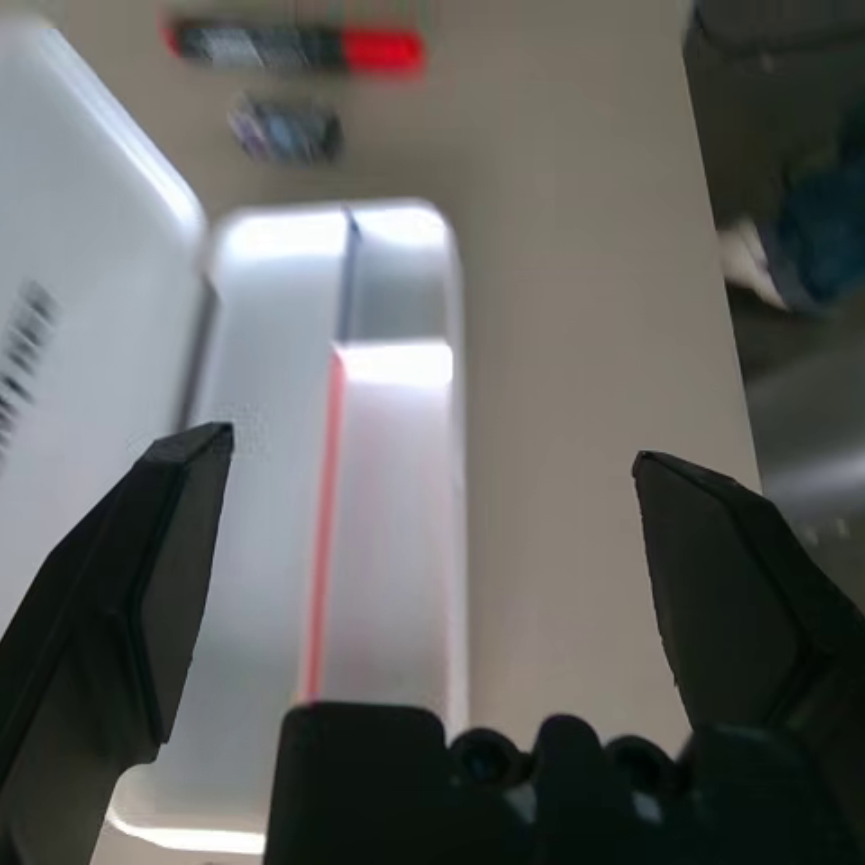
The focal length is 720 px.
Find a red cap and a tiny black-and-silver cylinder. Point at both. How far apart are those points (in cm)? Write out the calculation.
Red cap: pixel (384, 51), depth ≈ 31.2 cm
Tiny black-and-silver cylinder: pixel (285, 128), depth ≈ 29.0 cm
Difference across the image ≈ 6.0 cm
Depth difference = 31.2 - 29.0 = 2.2 cm
Distance = √(difference across the image² + depth difference²) = √(6.0² + 2.2²) = 6.4 cm
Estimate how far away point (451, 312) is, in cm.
24.1
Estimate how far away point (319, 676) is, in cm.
18.7
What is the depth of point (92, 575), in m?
0.080
